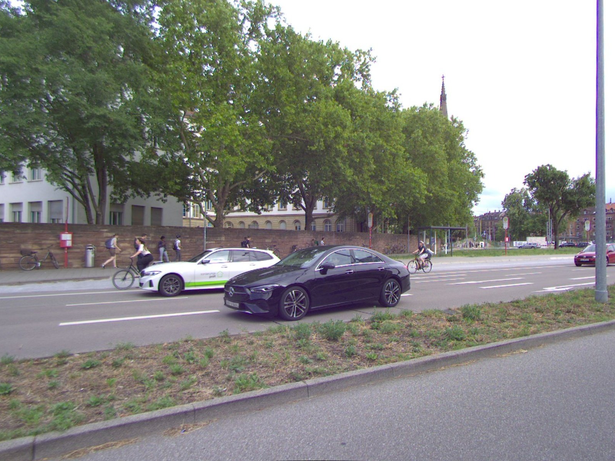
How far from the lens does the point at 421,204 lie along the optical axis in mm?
44921

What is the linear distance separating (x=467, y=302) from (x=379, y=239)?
33.9 m

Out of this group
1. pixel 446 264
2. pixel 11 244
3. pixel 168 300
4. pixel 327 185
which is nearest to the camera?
pixel 168 300

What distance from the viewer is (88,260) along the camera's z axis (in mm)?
20173

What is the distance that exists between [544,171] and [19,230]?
53.2 m

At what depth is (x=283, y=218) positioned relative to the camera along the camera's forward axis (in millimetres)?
68481

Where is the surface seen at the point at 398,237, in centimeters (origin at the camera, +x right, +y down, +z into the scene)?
(1116, 86, 4585)

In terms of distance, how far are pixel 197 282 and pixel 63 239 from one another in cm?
1222

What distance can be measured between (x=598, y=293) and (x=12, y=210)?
37.7 meters

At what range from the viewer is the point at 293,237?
30.8 m

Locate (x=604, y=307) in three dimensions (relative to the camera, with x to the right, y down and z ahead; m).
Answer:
(5.83, 1.45, 7.24)

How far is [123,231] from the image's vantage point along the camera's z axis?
22.1 metres

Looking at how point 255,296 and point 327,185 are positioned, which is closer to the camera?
point 255,296

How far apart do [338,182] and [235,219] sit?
45.6 m

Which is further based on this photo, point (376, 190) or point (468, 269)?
point (376, 190)

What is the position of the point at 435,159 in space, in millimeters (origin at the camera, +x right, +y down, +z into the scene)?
(12015, -6376, 35028)

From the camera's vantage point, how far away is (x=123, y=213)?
31062 mm

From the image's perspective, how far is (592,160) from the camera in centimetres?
851

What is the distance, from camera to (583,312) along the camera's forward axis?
264 inches

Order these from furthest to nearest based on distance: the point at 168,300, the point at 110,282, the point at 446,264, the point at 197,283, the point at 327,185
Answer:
the point at 327,185 > the point at 446,264 > the point at 110,282 > the point at 197,283 > the point at 168,300

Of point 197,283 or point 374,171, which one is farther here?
point 374,171

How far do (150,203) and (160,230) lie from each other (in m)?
11.3

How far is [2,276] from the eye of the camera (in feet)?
50.7
